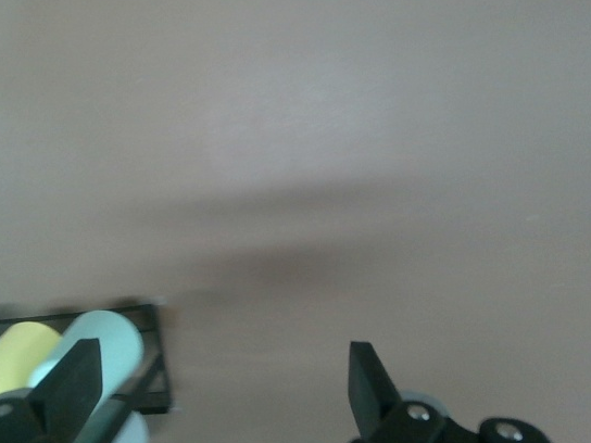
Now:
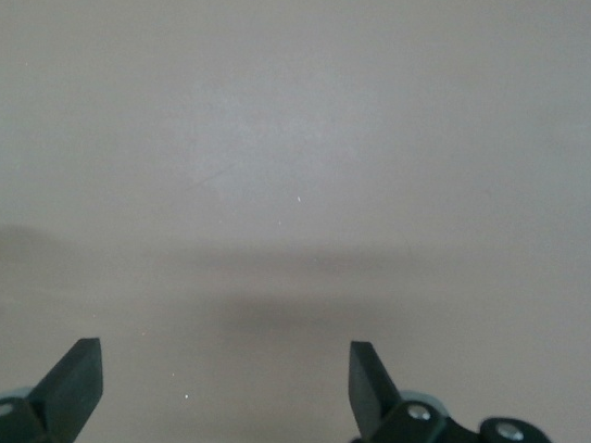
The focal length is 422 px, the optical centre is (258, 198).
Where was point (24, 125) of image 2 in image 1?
[193, 174]
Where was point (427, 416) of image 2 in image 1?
on the gripper
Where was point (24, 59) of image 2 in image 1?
[182, 97]
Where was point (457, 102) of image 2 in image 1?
out of view
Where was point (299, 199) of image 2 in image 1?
[534, 218]
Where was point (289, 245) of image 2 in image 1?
[526, 273]
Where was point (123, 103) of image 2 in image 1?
[308, 133]
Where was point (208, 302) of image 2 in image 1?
[434, 348]
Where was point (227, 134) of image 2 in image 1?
[440, 153]
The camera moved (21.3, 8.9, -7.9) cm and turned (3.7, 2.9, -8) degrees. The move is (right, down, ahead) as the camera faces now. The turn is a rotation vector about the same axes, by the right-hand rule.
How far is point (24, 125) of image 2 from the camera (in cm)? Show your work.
In image 1: (193, 174)
Lens distortion: small
Corrected for the turn = (193, 174) rotated by (-3.7, -2.9, 8) degrees = (173, 191)
Parallax in x = 173 - 24 = 149 px
Pixels from centre = 173 - 258 = -85 px
Depth = (focal length * move right - pixels from centre * move ahead) / parallax = (422 * 21.3 - (-85) * (-7.9)) / 149 = (8988.6 - 671.5) / 149 = 8317.1 / 149 = 55.8 cm
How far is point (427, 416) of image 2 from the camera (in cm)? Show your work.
In image 1: it moves with the camera, so can't triangulate
Depth ~ 10.2 cm
